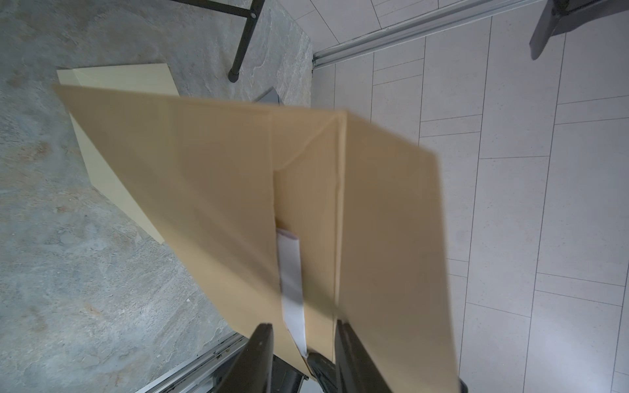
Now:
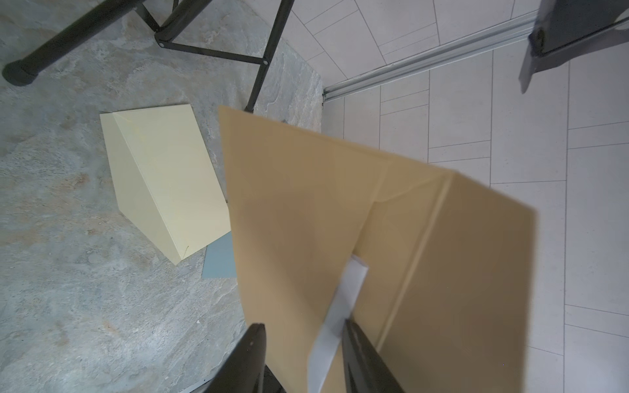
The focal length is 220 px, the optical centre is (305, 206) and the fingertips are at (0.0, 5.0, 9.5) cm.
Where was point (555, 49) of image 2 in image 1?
[577, 8]
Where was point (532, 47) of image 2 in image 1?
[554, 4]
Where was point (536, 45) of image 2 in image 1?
[559, 1]
